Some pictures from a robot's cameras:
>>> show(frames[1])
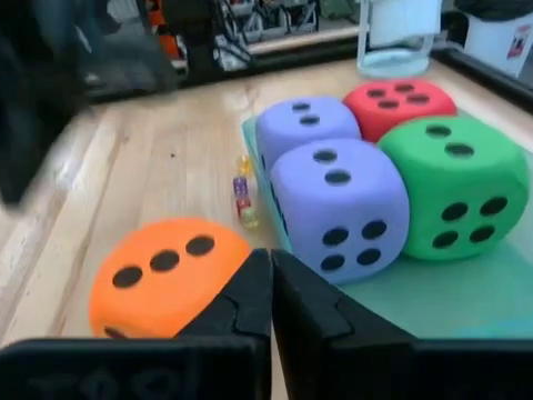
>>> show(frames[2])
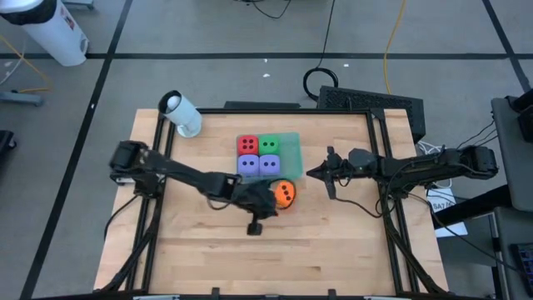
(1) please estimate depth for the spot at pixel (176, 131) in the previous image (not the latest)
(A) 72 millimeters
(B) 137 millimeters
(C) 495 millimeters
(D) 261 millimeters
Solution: C
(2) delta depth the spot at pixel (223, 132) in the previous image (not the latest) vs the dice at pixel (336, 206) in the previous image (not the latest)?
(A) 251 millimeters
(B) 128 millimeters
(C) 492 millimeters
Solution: A
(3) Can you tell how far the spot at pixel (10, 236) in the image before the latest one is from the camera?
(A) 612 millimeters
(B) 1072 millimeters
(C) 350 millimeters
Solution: C
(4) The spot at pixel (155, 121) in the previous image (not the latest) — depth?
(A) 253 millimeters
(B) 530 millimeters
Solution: B
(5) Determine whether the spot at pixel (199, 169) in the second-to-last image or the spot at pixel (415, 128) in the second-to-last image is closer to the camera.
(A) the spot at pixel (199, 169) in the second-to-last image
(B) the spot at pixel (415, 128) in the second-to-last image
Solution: B
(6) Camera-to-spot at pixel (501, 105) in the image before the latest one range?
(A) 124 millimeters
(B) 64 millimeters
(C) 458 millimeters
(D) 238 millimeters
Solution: C
